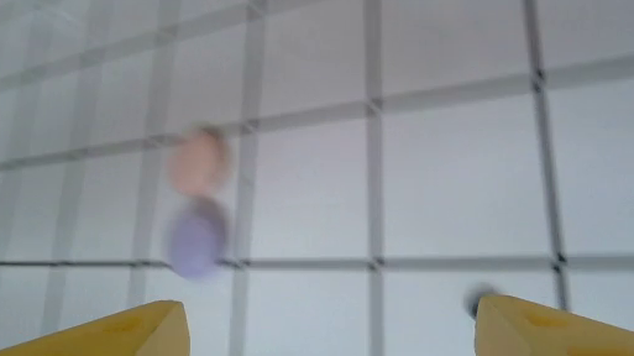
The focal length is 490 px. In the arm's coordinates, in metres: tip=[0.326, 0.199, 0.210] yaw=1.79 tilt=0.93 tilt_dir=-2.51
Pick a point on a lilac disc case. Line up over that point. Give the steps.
Lilac disc case: at (198, 239)
Where the gripper would land: (508, 324)
Gap right in the picture ≈ -0.193 m
Gap up in the picture ≈ 0.058 m
Picture right, in the arm's axes = (cos(yaw), sin(yaw)) = (cos(1.79), sin(1.79)) = (-0.217, 0.976)
Picture up, in the arm's axes = (-sin(yaw), cos(yaw)) = (-0.976, -0.217)
Move = gap right · picture right + gap up · picture up = -0.193 · (-0.217, 0.976) + 0.058 · (-0.976, -0.217) = (-0.015, -0.201) m
Goal = tip + move = (0.326, 0.199) + (-0.015, -0.201) = (0.311, -0.002) m
Distance to move = √((-0.015)² + (-0.201)²) = 0.202 m
Lined up already (within 0.02 m)? 0.202 ≥ 0.02, so no
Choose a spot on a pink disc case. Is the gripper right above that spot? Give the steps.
Pink disc case: at (198, 161)
Where the gripper would land: (508, 324)
Gap right in the picture ≈ -0.196 m
Gap up in the picture ≈ 0.114 m
Picture right, in the arm's axes = (cos(yaw), sin(yaw)) = (cos(1.79), sin(1.79)) = (-0.217, 0.976)
Picture up, in the arm's axes = (-sin(yaw), cos(yaw)) = (-0.976, -0.217)
Move = gap right · picture right + gap up · picture up = -0.196 · (-0.217, 0.976) + 0.114 · (-0.976, -0.217) = (-0.069, -0.216) m
Goal = tip + move = (0.326, 0.199) + (-0.069, -0.216) = (0.257, -0.017) m
Distance to move = √((-0.069)² + (-0.216)²) = 0.227 m
Lined up (within 0.02 m)? 0.227 ≥ 0.02, so no
